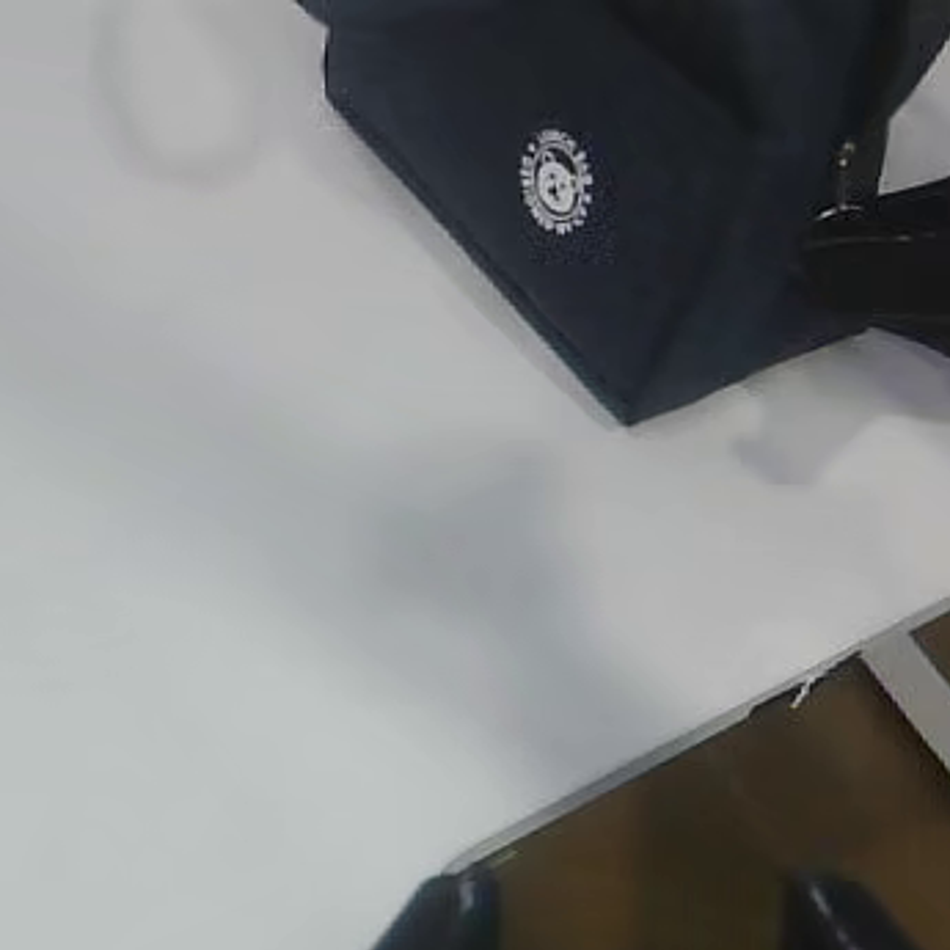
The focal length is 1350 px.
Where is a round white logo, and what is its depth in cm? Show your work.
Pixel: (552, 166)
Endpoints: (557, 130), (557, 232)
Apparent span = 232 - 130 = 102 px
Physical span ≈ 3.4 cm
Depth = focal length × physical span / apparent span = 1350 × 3.4 / 102 = 45.0 cm
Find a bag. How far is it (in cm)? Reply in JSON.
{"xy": [626, 158], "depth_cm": 44.2}
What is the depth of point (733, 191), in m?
0.423
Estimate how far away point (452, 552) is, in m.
0.466
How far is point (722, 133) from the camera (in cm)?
41.5
